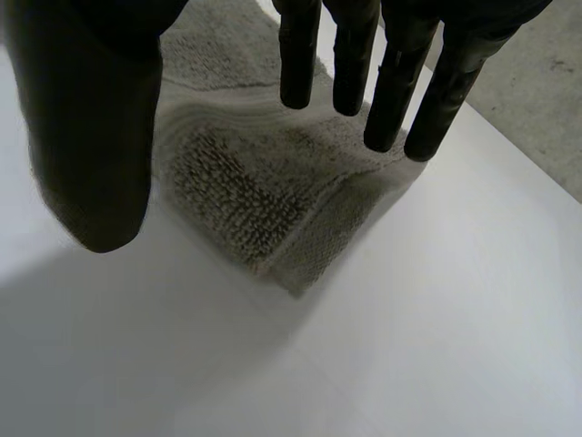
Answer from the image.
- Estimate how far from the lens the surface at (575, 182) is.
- 521 mm.
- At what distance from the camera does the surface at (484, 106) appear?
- 542 mm.
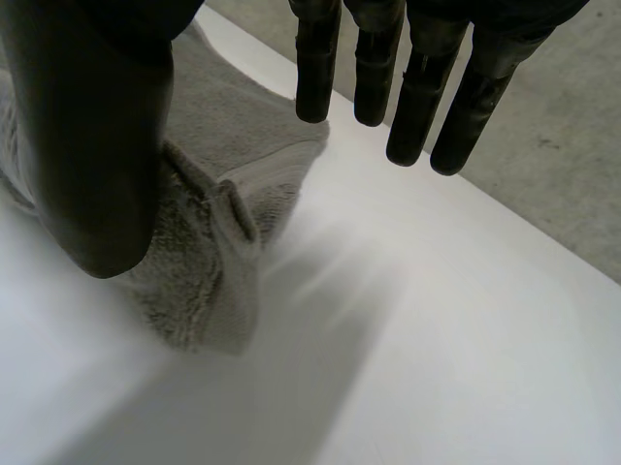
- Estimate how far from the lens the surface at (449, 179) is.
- 587 mm.
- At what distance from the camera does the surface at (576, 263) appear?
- 553 mm.
